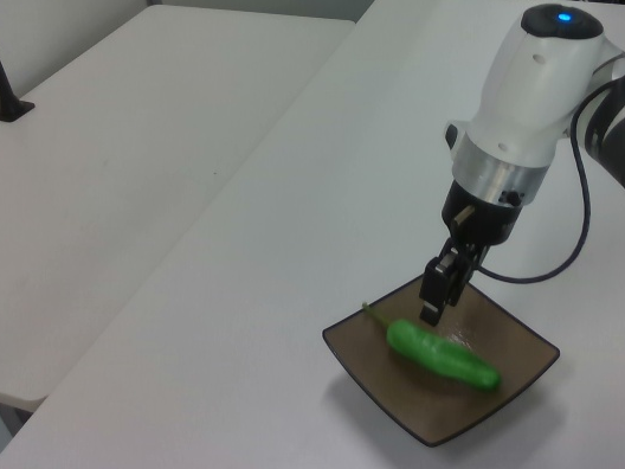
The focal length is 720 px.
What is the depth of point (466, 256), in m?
0.748
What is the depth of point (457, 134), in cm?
74.1
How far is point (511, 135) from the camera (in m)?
0.655
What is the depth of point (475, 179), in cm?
68.8
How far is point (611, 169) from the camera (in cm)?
67.2
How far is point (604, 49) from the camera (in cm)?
66.0
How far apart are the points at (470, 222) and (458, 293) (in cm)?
14.2
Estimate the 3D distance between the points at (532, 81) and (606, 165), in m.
0.119
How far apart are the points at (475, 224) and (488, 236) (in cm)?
1.9
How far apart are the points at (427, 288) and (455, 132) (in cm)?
16.4
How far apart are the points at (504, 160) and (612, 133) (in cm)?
9.7
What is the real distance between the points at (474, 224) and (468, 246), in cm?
3.2
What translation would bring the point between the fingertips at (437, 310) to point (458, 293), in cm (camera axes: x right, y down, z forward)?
2.5, -2.0, 0.2
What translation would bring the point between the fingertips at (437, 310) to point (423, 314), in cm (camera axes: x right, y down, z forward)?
-2.0, -0.2, -3.1
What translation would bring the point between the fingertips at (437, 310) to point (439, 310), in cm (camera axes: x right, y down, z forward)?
-0.2, -0.7, -3.7
